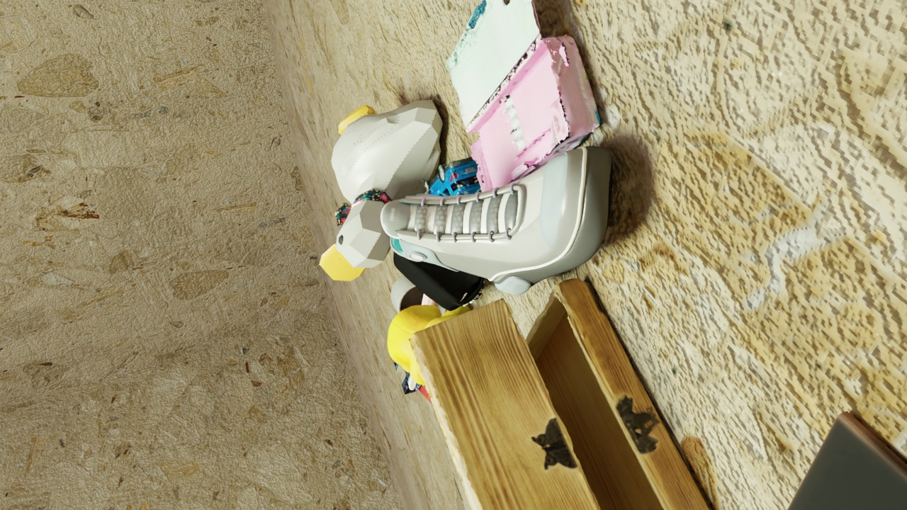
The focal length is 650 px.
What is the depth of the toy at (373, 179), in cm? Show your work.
Edge pixels: (366, 105), (346, 281)
Actual span ≈ 24.0 cm
Span in the image = √((366 - 346)² + (281 - 105)²) = 177 px
Depth = focal length · actual span / span in the image = 650 · 24.0 / 177 = 88.1 cm
